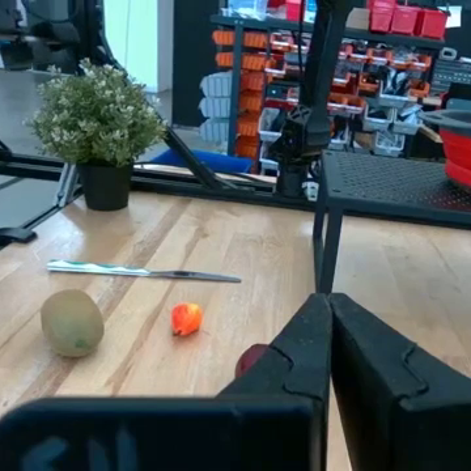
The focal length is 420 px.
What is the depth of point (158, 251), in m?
0.574
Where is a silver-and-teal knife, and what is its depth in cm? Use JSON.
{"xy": [56, 266], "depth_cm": 50.0}
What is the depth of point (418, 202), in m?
0.457
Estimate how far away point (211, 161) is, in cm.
259.0
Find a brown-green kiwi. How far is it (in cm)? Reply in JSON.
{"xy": [71, 315], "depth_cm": 36.3}
